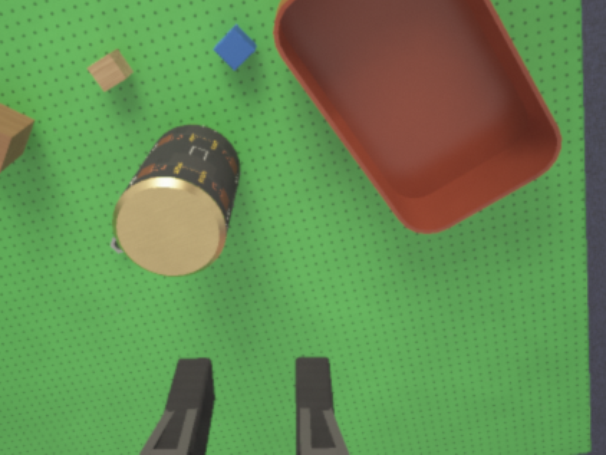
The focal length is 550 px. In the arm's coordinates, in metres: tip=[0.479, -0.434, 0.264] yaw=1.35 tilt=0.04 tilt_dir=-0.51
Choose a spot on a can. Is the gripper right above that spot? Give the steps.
Can: pixel (180, 203)
Spot straight below the gripper: (284, 66)
Error right in the image ≈ -0.064 m
Error up in the image ≈ -0.058 m
Image right, in the arm's axes = (cos(yaw), sin(yaw)) = (cos(1.35), sin(1.35)) = (0.219, 0.976)
Image up, in the arm's axes = (-sin(yaw), cos(yaw)) = (-0.976, 0.219)
Move = error right · image right + error up · image up = -0.064 · (0.219, 0.976) + (-0.058) · (-0.976, 0.219) = (0.043, -0.075) m
Goal = tip + move = (0.479, -0.434) + (0.043, -0.075) = (0.522, -0.509) m
Length of the move = √(0.043² + (-0.075)²) = 0.086 m
Lined up (within 0.02 m)? 0.086 ≥ 0.02, so no
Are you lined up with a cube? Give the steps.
Cube: pixel (234, 48)
Spot straight below the gripper: (284, 66)
Error right in the image ≈ -0.034 m
Error up in the image ≈ 0.018 m
Image right, in the arm's axes = (cos(yaw), sin(yaw)) = (cos(1.35), sin(1.35)) = (0.219, 0.976)
Image up, in the arm's axes = (-sin(yaw), cos(yaw)) = (-0.976, 0.219)
Move = error right · image right + error up · image up = -0.034 · (0.219, 0.976) + 0.018 · (-0.976, 0.219) = (-0.025, -0.029) m
Goal = tip + move = (0.479, -0.434) + (-0.025, -0.029) = (0.454, -0.463) m
Length of the move = √((-0.025)² + (-0.029)²) = 0.038 m
Lined up (within 0.02 m)? 0.038 ≥ 0.02, so no
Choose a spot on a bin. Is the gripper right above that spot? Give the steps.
Bin: pixel (417, 78)
Spot straight below the gripper: (284, 66)
Error right in the image ≈ 0.100 m
Error up in the image ≈ -0.010 m
Image right, in the arm's axes = (cos(yaw), sin(yaw)) = (cos(1.35), sin(1.35)) = (0.219, 0.976)
Image up, in the arm's axes = (-sin(yaw), cos(yaw)) = (-0.976, 0.219)
Move = error right · image right + error up · image up = 0.100 · (0.219, 0.976) + (-0.010) · (-0.976, 0.219) = (0.032, 0.095) m
Goal = tip + move = (0.479, -0.434) + (0.032, 0.095) = (0.511, -0.339) m
Length of the move = √(0.032² + 0.095²) = 0.100 m
Lined up (within 0.02 m)? 0.100 ≥ 0.02, so no
